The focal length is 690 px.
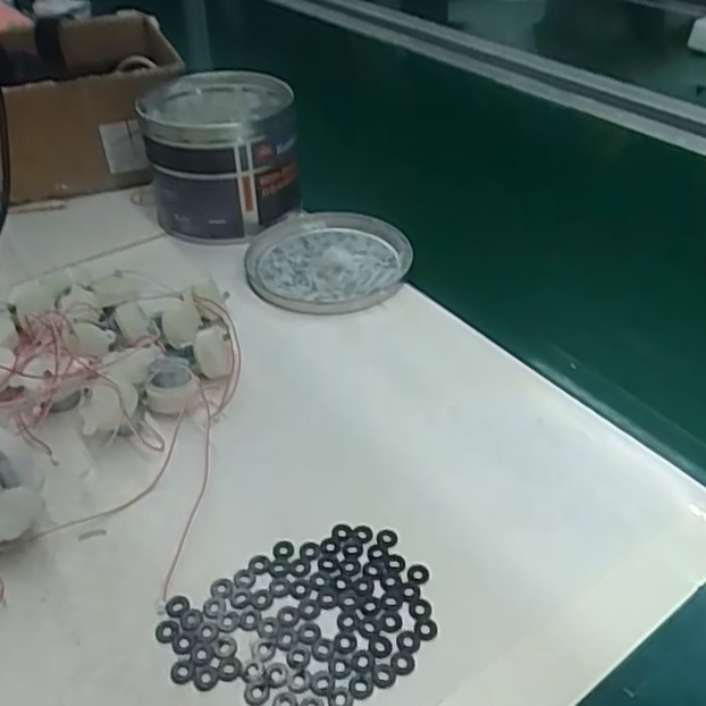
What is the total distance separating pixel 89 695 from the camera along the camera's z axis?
29.2cm

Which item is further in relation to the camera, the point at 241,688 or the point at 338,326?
the point at 338,326

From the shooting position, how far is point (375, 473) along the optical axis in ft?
1.26

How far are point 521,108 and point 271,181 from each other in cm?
52.7

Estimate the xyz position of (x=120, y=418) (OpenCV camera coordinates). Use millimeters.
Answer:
(-132, 37, 391)

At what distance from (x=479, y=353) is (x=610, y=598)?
0.587ft

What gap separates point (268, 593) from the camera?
330 mm

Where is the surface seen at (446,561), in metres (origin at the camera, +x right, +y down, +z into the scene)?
(0.046, 0.103, 0.342)

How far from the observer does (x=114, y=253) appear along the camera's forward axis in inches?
22.45

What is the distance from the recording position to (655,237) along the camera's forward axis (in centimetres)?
92.7

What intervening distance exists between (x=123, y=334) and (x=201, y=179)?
155 mm

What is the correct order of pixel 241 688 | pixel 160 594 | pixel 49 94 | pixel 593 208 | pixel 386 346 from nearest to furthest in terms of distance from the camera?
pixel 241 688 → pixel 160 594 → pixel 386 346 → pixel 49 94 → pixel 593 208

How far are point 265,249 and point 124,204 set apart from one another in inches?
6.40

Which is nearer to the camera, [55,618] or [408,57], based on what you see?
[55,618]

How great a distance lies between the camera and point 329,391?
446 millimetres

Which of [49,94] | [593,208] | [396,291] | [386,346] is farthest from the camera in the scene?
[593,208]

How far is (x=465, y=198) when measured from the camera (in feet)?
4.11

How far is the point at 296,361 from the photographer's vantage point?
1.537 ft

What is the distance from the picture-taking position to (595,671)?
0.30 m

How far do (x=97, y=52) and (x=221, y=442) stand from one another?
0.49m

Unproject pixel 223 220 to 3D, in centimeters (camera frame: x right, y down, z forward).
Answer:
(-10.6, -10.8, 56.3)

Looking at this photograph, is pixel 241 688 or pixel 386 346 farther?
pixel 386 346

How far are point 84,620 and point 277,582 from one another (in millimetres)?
90
